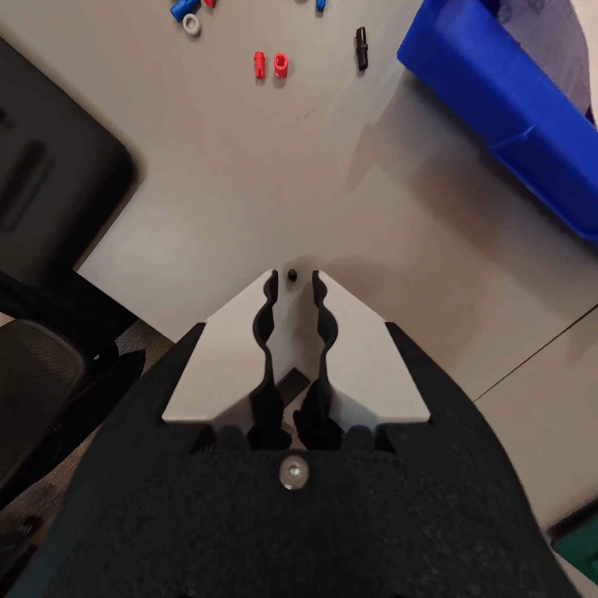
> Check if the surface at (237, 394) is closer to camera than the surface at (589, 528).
yep
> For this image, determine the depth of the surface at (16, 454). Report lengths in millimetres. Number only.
212
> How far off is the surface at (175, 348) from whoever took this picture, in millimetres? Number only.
83
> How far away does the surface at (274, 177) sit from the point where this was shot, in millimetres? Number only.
148
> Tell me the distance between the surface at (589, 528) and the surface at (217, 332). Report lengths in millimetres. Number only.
394
